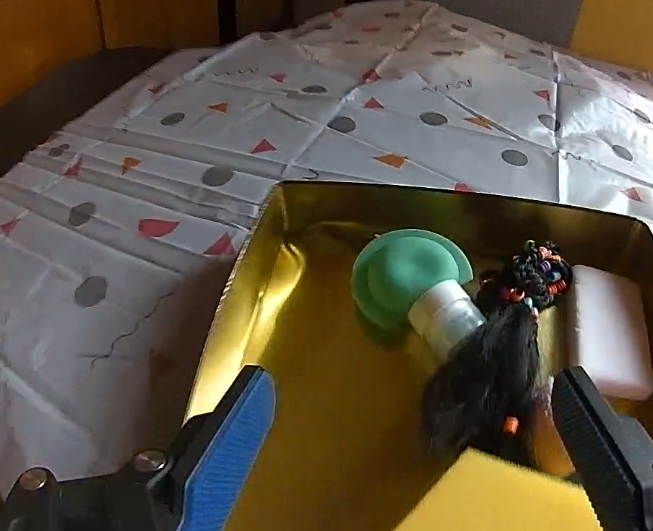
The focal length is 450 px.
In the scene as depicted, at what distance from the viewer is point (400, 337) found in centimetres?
26.8

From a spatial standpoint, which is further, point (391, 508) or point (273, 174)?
point (273, 174)

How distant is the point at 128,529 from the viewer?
0.199ft

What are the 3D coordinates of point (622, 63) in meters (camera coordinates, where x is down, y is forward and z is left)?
(-0.429, 0.705, -0.601)

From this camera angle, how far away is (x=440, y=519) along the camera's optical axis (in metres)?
0.162

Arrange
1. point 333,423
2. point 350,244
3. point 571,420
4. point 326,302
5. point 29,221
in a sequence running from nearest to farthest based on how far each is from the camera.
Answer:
point 571,420, point 333,423, point 326,302, point 350,244, point 29,221

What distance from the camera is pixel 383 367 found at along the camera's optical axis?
25.5cm

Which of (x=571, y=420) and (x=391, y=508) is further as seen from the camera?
(x=391, y=508)

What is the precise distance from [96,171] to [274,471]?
0.342 meters

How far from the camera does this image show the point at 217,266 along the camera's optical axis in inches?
12.45

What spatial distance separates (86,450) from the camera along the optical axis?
219 millimetres

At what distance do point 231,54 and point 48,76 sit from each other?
36.8cm

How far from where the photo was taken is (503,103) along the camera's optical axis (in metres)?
0.472

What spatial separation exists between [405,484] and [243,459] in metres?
0.140

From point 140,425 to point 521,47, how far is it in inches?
28.65

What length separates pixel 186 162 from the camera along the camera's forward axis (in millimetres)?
405

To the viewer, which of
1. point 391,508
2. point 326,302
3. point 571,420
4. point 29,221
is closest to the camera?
point 571,420

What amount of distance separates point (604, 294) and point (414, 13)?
0.669 m

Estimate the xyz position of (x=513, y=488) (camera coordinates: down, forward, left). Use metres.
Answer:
(0.100, 0.166, -0.078)

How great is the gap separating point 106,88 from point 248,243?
0.474 metres

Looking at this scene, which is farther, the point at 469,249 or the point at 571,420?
the point at 469,249

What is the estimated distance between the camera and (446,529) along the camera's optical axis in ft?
0.518

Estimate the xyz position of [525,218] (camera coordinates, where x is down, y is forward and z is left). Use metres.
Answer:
(-0.032, 0.284, -0.137)
